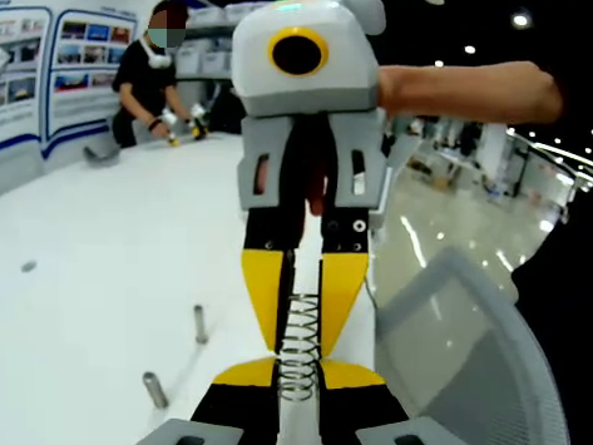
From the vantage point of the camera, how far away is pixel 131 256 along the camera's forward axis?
16.04 inches

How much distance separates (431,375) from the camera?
0.856 feet

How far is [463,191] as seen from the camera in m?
4.902

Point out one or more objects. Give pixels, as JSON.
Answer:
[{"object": "small spring", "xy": [300, 347]}]

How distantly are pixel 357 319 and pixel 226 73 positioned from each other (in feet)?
7.809

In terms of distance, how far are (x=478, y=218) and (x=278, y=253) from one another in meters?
4.636

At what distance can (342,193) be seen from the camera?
125 mm

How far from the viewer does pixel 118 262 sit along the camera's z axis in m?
0.384

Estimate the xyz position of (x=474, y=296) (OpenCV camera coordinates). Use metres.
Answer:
(0.216, 0.087, 0.261)

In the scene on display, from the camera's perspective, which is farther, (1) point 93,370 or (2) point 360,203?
(1) point 93,370

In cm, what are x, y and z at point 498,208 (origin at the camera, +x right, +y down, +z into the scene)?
(419.6, -33.9, 437.0)

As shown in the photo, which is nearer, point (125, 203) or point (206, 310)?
point (206, 310)

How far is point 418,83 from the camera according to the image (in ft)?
0.677

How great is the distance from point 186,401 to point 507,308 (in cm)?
35.4

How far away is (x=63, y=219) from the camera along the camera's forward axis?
456 mm

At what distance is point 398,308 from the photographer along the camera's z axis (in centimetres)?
36.8

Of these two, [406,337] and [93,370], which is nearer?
[93,370]

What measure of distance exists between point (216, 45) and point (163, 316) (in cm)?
384.0
